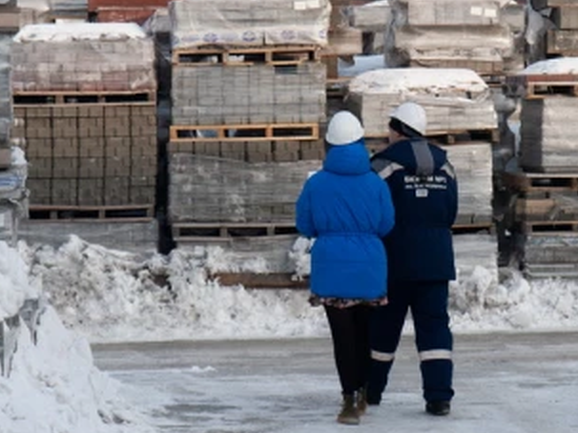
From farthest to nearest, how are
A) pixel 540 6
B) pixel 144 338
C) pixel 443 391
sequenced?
1. pixel 540 6
2. pixel 144 338
3. pixel 443 391

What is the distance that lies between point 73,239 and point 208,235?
118cm

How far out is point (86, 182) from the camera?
1451cm

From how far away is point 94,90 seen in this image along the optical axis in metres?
14.5

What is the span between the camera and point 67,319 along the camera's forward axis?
13888mm

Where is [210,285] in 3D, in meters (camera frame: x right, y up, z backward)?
(-0.67, -0.59, -14.19)

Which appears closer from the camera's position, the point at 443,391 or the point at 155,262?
the point at 443,391

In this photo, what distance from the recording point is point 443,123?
14160 millimetres

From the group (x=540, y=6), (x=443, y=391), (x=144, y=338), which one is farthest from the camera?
(x=540, y=6)

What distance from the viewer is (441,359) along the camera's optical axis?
840 cm

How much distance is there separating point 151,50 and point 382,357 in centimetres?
657

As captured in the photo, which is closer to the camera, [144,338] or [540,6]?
[144,338]

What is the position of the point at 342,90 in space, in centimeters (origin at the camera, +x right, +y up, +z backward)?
(50, 119, -1534)

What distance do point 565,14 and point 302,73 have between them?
10.2 feet

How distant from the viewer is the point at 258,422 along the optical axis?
8389mm

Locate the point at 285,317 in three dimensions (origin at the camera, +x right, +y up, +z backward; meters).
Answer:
(-0.03, -0.87, -14.04)

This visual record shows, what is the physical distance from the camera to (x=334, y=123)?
850cm

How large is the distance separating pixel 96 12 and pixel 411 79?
4733 mm

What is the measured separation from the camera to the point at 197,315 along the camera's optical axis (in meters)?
14.0

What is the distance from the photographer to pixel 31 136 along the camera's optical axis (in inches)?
570

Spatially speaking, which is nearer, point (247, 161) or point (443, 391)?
point (443, 391)

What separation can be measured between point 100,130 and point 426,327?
6.58 metres

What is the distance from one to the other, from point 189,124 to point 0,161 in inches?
99.7
